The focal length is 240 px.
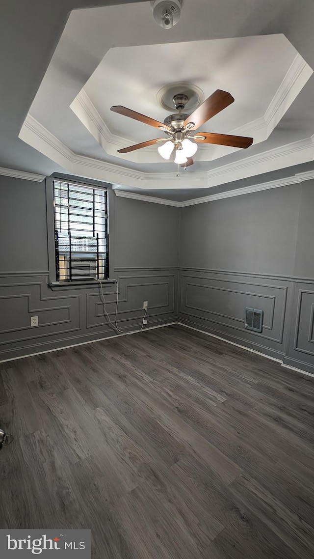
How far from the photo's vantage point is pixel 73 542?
3.54 feet

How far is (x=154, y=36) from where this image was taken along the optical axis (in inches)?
45.9

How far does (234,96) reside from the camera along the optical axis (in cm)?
188

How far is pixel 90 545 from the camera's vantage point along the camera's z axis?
1.06 metres

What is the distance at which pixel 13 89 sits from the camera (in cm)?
134

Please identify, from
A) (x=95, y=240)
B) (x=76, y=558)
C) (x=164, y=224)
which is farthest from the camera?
(x=164, y=224)

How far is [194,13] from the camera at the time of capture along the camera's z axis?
1025 millimetres

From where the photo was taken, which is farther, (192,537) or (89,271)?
(89,271)

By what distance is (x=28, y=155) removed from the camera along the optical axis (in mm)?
2254

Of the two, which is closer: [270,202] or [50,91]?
[50,91]

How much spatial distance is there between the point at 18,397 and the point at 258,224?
3.37 m

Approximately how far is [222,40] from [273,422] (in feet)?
8.65

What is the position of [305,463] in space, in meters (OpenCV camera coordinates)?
(0.96, 1.18, 1.51)

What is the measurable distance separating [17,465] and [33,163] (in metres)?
2.61

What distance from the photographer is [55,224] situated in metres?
3.09

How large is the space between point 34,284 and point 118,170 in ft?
6.06

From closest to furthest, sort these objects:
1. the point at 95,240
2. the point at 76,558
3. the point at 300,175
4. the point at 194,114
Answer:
the point at 76,558, the point at 194,114, the point at 300,175, the point at 95,240

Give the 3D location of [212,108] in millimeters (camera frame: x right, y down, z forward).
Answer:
(343, -1059, 1466)

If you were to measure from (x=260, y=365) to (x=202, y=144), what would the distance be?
107 inches

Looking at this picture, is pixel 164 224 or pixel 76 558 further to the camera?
pixel 164 224

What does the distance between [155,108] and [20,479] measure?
2881 millimetres

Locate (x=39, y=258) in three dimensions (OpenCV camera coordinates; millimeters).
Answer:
(-1494, -270, 2988)

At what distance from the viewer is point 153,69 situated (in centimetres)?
163
